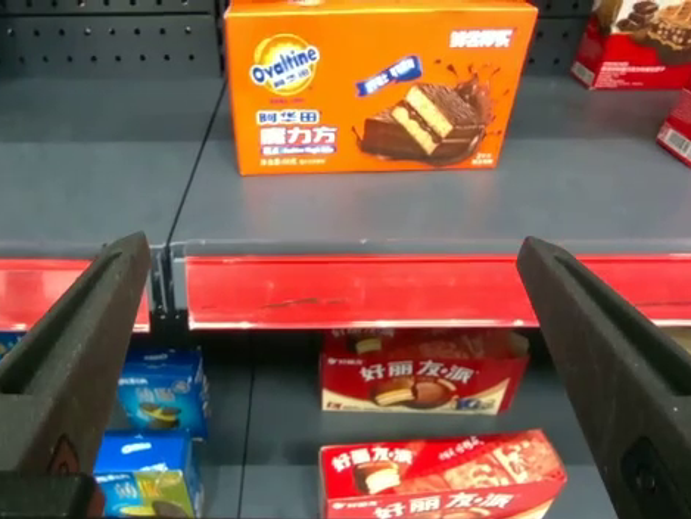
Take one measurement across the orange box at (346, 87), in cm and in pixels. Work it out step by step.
True size ≈ 18.8 cm
Opposite edges: (230, 87), (516, 87)
Size in pixels = 516 - 230 = 286 px
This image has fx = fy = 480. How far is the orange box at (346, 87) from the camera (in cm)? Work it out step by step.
Distance from the camera = focal length × true size / size in pixels = 480 × 18.8 / 286 = 31.6 cm
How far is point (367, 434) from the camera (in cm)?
67.0
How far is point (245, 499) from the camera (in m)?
0.604
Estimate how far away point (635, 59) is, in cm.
46.7
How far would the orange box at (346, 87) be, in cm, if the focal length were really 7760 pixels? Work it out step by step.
Distance from the camera = focal length × true size / size in pixels = 7760 × 18.8 / 286 = 510.1 cm
